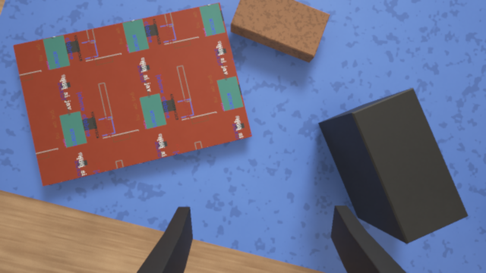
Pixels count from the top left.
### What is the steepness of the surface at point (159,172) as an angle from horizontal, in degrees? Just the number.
0

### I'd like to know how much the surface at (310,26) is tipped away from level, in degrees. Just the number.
0

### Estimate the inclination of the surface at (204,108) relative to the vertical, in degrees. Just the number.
90

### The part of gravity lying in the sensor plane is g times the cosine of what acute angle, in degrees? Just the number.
86

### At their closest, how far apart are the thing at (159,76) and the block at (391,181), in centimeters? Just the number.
7

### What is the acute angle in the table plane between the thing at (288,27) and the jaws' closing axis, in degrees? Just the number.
21

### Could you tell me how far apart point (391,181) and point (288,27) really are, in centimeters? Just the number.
16

